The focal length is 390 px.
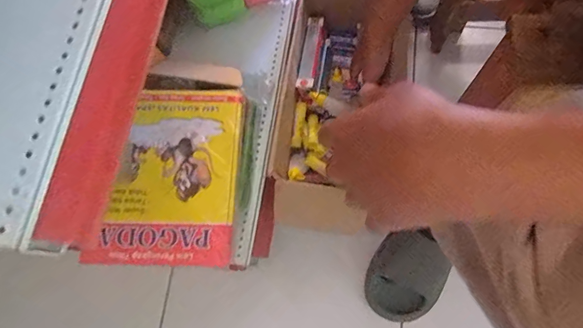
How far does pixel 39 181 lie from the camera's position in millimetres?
274

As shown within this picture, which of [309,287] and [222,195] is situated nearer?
[222,195]

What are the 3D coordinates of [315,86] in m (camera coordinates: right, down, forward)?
(0.043, -0.138, 0.686)

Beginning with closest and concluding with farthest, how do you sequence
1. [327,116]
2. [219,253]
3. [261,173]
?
[219,253] < [261,173] < [327,116]

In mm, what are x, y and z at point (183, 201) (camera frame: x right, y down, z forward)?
(-130, 45, 492)

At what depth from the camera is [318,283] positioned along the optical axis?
826mm

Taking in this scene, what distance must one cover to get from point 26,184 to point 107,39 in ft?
0.385

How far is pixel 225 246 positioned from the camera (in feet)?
1.612

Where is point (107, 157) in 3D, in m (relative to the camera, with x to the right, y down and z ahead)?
(-0.136, -0.006, 0.305)

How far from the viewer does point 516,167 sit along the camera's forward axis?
0.559 ft

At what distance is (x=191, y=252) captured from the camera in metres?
0.483

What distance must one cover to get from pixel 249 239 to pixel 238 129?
0.181 m

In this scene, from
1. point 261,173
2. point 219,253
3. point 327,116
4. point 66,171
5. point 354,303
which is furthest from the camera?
point 354,303

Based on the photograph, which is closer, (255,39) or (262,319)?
(255,39)

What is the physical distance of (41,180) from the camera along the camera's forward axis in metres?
0.275

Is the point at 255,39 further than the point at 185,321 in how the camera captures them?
No

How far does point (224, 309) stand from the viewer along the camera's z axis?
2.691 feet

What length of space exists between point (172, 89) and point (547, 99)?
0.437 metres

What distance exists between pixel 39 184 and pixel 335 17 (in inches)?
23.70

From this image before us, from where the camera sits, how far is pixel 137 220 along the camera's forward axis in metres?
0.493

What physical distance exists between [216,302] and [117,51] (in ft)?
2.071

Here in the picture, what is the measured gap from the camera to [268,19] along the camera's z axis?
692 mm

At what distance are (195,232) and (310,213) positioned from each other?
0.176 m
